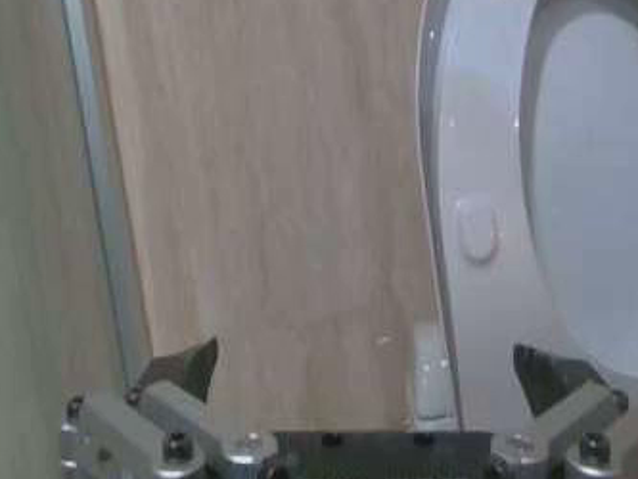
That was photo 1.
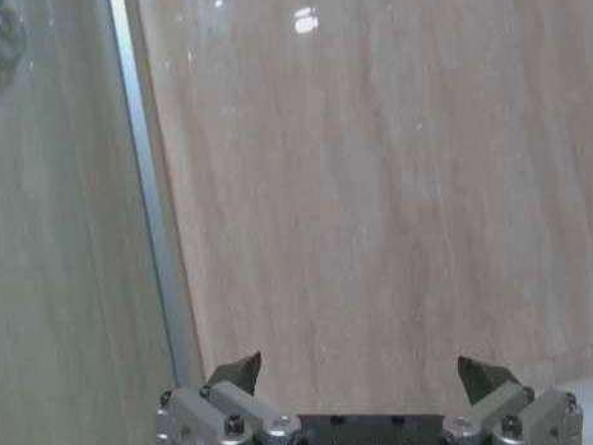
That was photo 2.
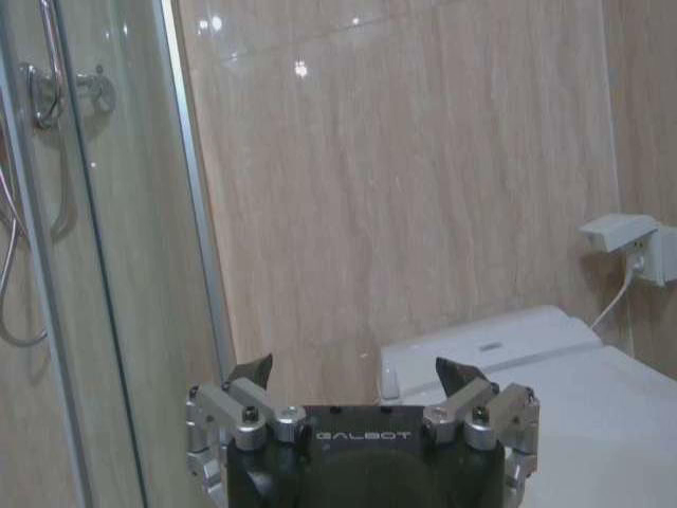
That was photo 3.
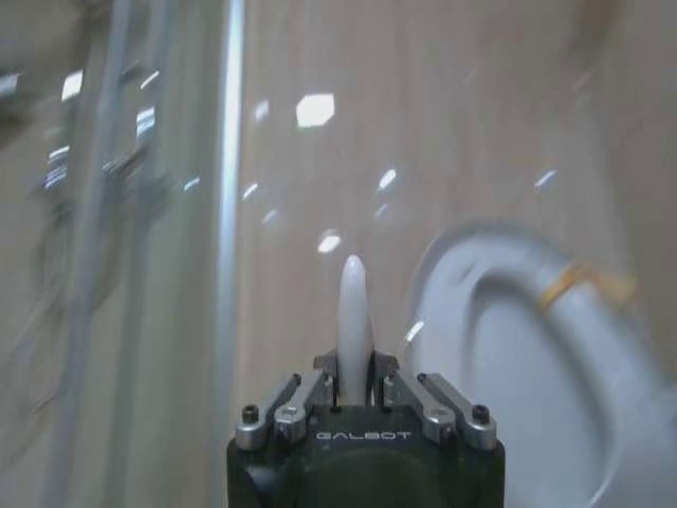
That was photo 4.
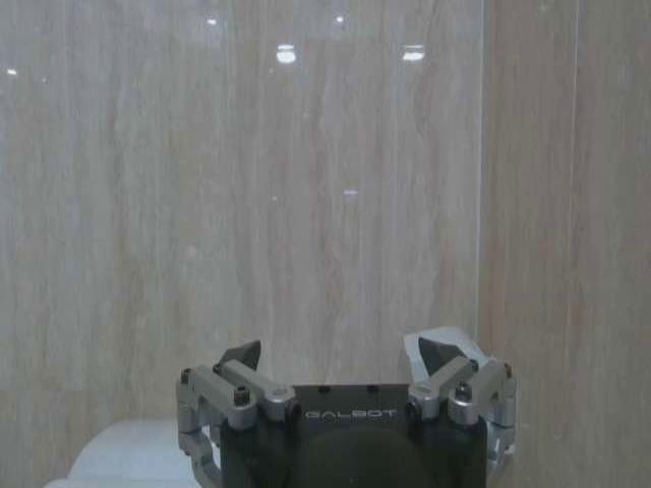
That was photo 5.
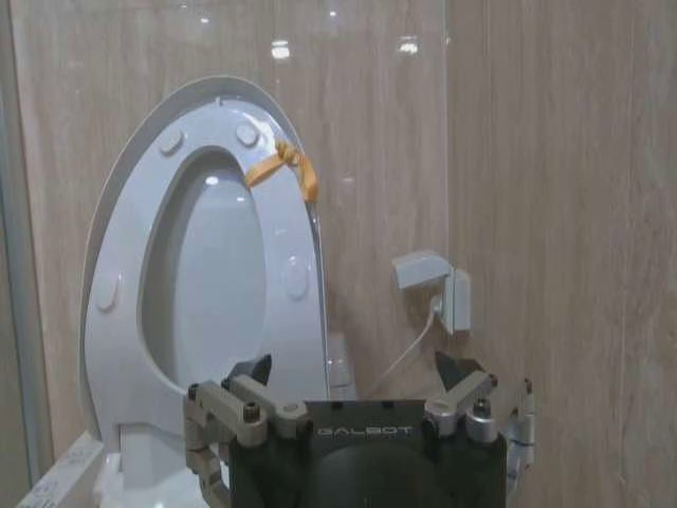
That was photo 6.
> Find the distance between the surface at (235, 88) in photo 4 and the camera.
107.8 cm
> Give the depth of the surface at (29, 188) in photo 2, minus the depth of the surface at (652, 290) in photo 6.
40.7 cm
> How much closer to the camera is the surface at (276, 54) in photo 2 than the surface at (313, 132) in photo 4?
34.8 cm
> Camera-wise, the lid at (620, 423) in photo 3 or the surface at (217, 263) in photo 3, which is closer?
the lid at (620, 423) in photo 3
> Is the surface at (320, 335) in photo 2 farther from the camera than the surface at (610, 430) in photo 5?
yep
